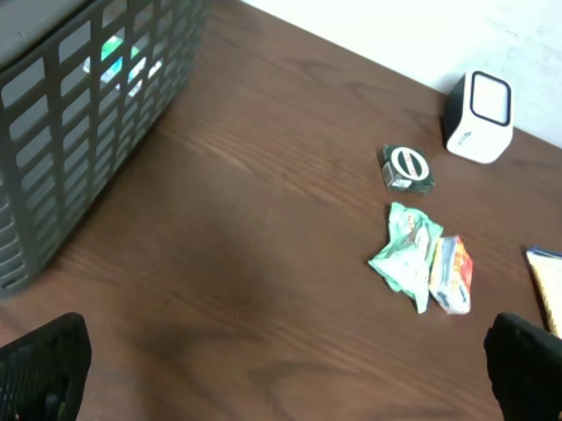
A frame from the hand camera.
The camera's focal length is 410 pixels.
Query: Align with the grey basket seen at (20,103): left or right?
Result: Left
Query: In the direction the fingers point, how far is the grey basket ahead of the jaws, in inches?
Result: 4.1 inches
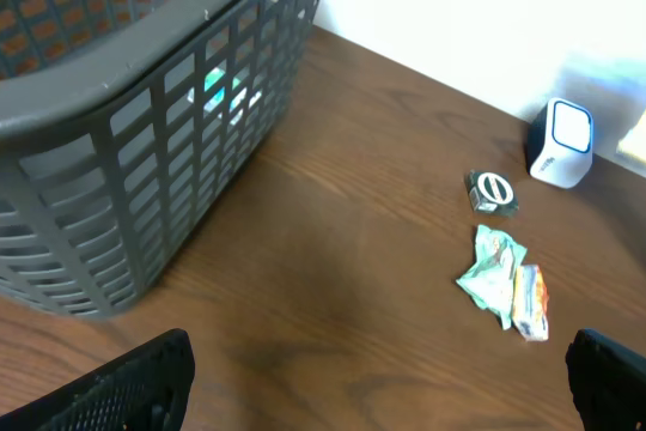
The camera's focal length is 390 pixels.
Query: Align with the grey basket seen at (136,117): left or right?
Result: Left
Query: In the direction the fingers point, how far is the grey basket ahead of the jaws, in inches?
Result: 4.6 inches
